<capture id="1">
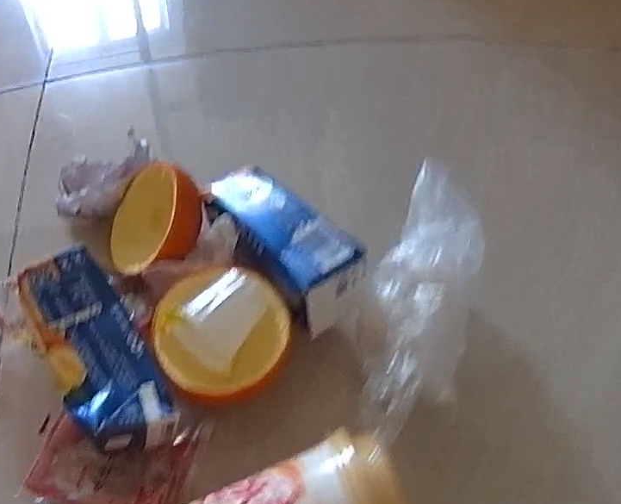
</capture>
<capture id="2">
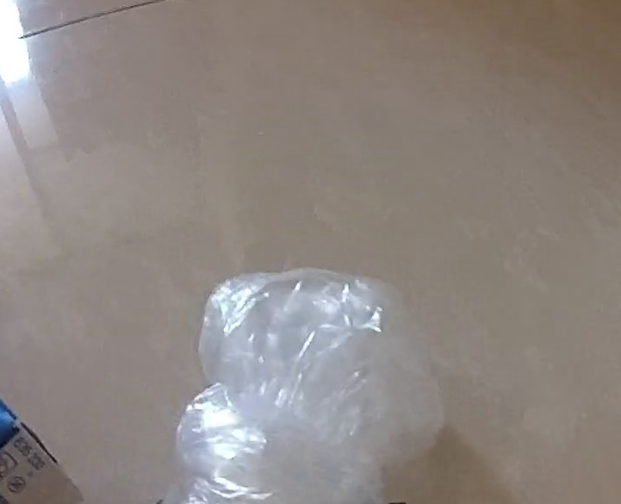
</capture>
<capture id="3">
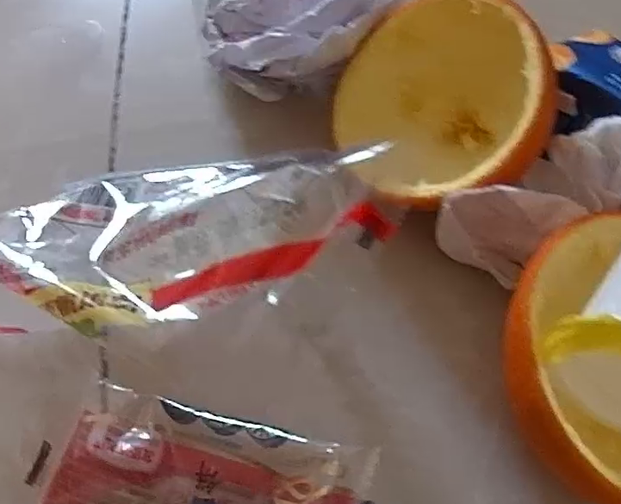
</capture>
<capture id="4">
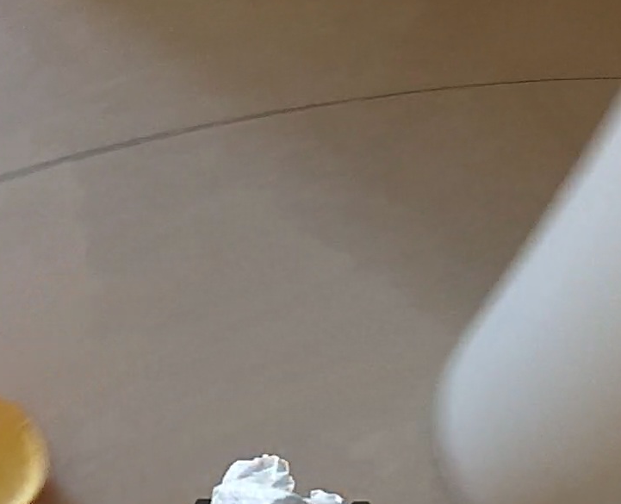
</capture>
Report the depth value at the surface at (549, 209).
Approximately 60.5 cm.
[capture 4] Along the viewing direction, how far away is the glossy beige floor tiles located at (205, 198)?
Approximately 49.7 cm.
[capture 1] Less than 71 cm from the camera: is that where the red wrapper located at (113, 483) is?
Yes.
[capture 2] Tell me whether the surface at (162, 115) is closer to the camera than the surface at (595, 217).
No.
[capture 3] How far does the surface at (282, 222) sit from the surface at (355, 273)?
Approximately 5.6 cm.
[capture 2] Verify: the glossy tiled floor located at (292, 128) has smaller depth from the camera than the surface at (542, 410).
No.
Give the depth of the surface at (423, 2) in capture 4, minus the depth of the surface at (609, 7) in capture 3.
52.3 cm.
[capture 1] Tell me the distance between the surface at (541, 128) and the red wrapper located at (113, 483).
Approximately 44.3 cm.
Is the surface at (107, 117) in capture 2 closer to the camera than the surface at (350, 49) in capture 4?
Yes.
